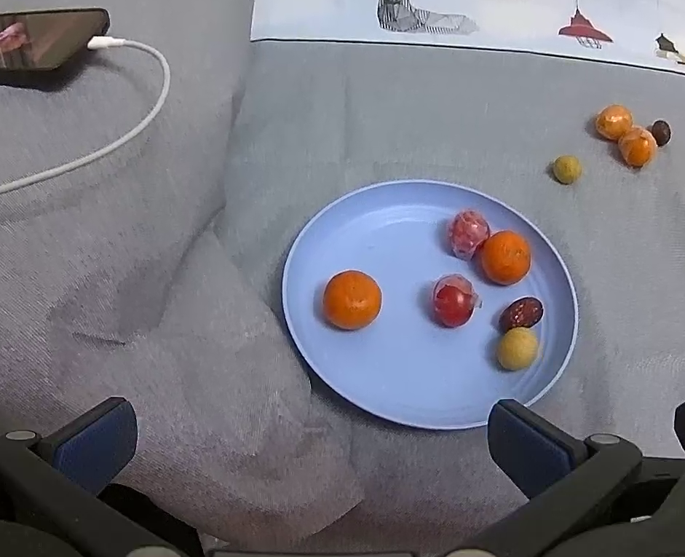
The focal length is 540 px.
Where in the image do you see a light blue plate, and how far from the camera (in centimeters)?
(391, 391), 32.7 centimeters

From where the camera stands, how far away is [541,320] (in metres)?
0.356

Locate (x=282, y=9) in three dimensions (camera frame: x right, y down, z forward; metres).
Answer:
(-0.071, -0.329, 0.603)

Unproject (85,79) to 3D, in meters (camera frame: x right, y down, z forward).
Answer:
(-0.154, -0.120, 0.285)

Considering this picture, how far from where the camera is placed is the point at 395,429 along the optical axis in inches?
12.41

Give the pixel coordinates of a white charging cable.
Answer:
(53, 173)

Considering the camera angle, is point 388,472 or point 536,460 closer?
point 536,460

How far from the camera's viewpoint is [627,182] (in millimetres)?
451

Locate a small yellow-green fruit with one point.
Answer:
[567, 169]

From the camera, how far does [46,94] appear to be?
269 millimetres

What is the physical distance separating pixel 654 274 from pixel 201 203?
34.8cm

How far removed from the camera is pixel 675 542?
0.057 m

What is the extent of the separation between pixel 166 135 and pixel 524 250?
25.0cm

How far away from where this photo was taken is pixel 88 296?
8.92 inches

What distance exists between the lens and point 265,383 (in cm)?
28.9

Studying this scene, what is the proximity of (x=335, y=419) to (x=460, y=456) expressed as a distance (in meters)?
0.079

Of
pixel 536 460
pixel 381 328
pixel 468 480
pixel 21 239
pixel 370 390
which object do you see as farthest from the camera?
pixel 381 328

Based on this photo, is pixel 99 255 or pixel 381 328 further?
pixel 381 328

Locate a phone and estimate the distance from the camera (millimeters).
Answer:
(5, 46), 272 millimeters

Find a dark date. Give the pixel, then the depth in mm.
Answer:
(660, 132), 480 mm

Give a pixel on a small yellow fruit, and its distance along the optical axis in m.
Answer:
(518, 349), 0.328 m

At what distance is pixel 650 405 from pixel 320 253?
0.256 meters

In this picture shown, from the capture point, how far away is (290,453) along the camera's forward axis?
273mm
